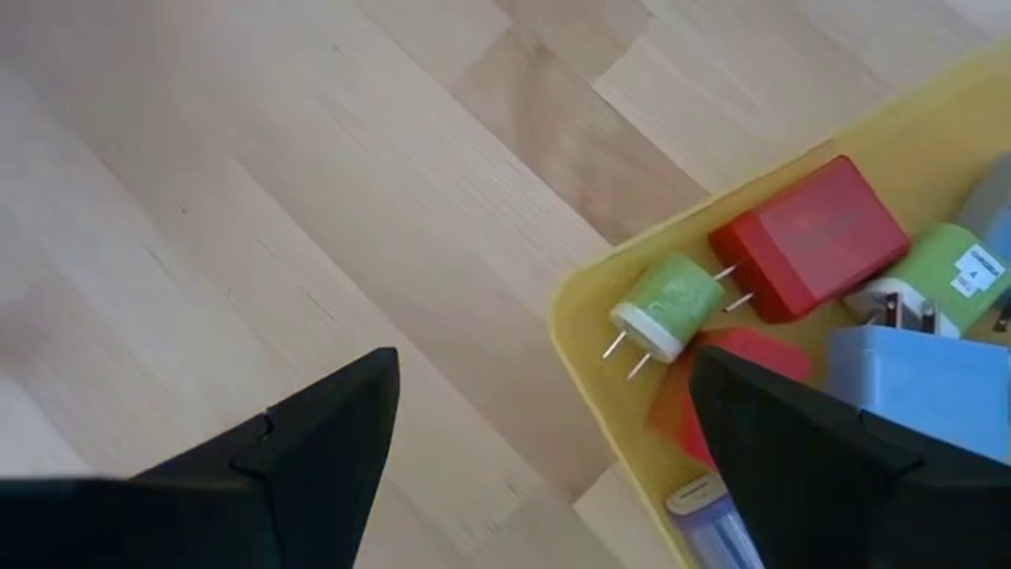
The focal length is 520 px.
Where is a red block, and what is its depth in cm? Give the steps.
Location: (809, 237)
Edges: (778, 192), (842, 294)
Size in the image = √((842 - 778)² + (294 - 192)²) = 120 px
Physical size ≈ 4.5 cm
Depth = focal length · physical size / size in the image = 520 · 4.5 / 120 = 19.5 cm
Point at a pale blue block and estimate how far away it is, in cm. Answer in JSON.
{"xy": [915, 380], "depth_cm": 16.2}
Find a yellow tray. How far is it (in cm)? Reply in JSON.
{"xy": [593, 342], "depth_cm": 22.2}
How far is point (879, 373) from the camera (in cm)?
16.3
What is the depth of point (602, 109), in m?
0.23
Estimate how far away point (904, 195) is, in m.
0.22
